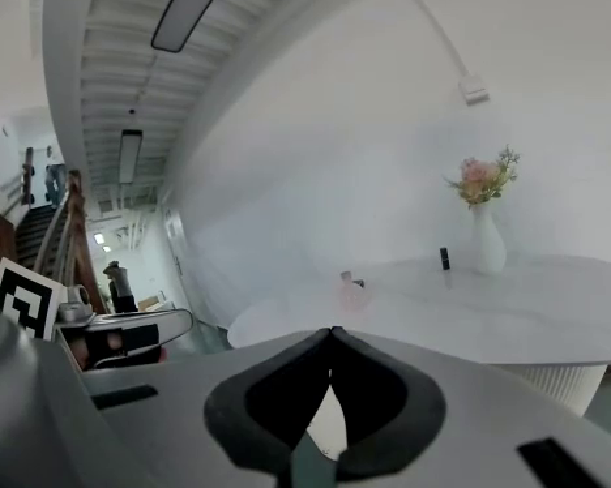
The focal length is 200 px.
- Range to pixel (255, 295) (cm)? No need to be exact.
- I'd estimate 158 centimeters.
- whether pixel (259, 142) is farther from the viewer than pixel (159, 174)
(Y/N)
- N.
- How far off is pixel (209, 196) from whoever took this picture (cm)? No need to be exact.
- 172 centimeters from the camera.
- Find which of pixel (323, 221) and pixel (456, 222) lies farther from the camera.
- Pixel (323, 221) is more distant.
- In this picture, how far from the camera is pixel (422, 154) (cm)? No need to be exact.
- I'd say 61 centimeters.
